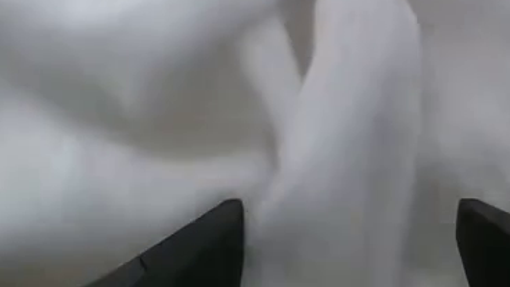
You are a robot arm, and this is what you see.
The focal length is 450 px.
what correction lines the end effector up with the white garment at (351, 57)? horizontal and vertical
[1] left by 1mm / up by 36mm
[2] left by 1mm / down by 36mm
[1] left by 1mm / up by 36mm
Approach-axis distance from fingertips to the white garment, please. Give it in millimetres.
14mm
